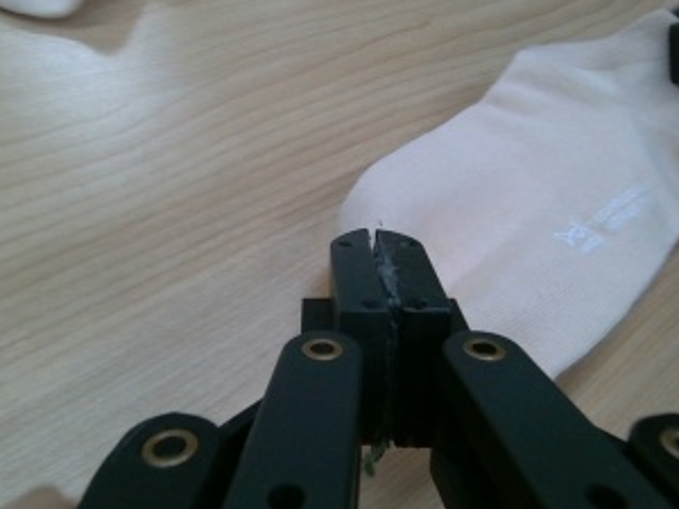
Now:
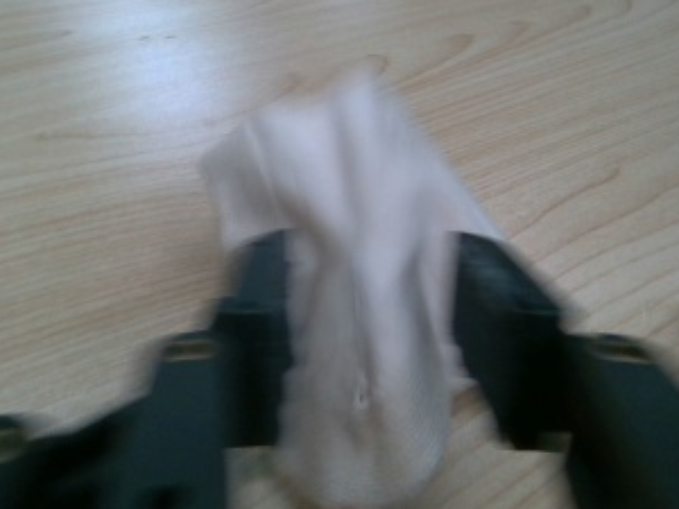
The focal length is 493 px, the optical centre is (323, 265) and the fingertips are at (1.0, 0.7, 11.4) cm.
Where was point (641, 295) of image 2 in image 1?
[434, 91]
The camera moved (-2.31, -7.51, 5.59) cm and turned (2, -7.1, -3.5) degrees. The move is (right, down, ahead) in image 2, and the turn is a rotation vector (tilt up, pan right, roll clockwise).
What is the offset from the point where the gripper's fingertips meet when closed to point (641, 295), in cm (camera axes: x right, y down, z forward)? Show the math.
Match in image 1: (434, 91)
Lens distortion: small
With the camera's turn undone = (434, 91) rotated by (-2, 7.1, 3.5) degrees = (509, 113)
Shift in y = 113 - 295 = -182 px
Pixels from centre = 113 - 265 = -152 px
Depth = (focal length · move down - pixels from centre · move ahead) / shift = (493 · (-7.51) - (-152) · 5.59) / (-182) = (-3702.43 - (-849.68)) / (-182) = -2852.75 / (-182) = 15.7 cm
Right of the camera = (x - centre x) · depth / focal length = (641 - 323) · 15.7 / 493 = 10.1 cm
Down from the camera = (y - centre y) · depth / focal length = (295 - 265) · 15.7 / 493 = 1.0 cm
Offset = (right, down, depth) - fingertips = (10.1, 1.0, 15.7) - (1.0, 0.7, 11.4) = (9.1, 0.3, 4.3) cm
Between the fingers? no
